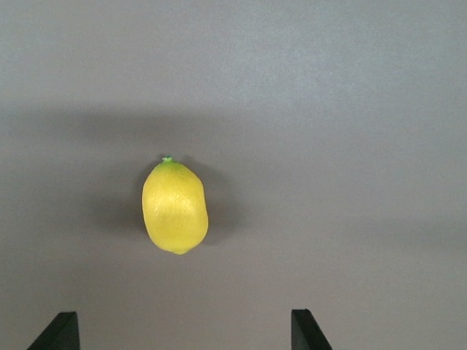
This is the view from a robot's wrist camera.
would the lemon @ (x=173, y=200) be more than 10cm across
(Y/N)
N
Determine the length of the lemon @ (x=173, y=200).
9.4cm
